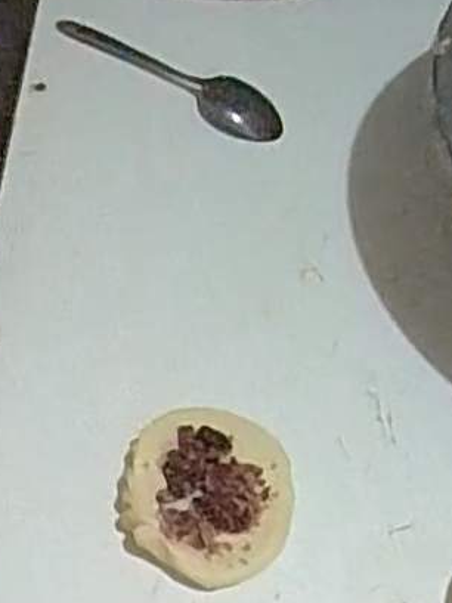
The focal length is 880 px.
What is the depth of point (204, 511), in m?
0.44
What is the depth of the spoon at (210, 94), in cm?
61.0
